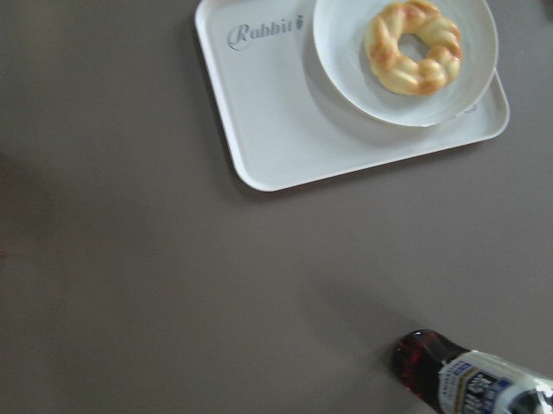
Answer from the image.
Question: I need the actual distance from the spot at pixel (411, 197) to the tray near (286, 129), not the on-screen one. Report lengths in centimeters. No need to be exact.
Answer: Approximately 15 cm

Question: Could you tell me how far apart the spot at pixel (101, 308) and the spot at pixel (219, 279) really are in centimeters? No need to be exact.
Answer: Approximately 12 cm

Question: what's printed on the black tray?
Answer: The tray is actually white, and the word on it reads "Rabbit".

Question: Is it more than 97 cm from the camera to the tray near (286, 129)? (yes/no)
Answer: No

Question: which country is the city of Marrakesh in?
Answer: Morocco

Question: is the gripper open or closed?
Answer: can't tell, gripper isn't in view

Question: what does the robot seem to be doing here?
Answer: It's unclear from one frame, but it may be a tabletop pick-and-place task with food and drink items.

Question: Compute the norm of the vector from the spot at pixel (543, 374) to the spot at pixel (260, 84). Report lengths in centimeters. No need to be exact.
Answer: Approximately 43 cm

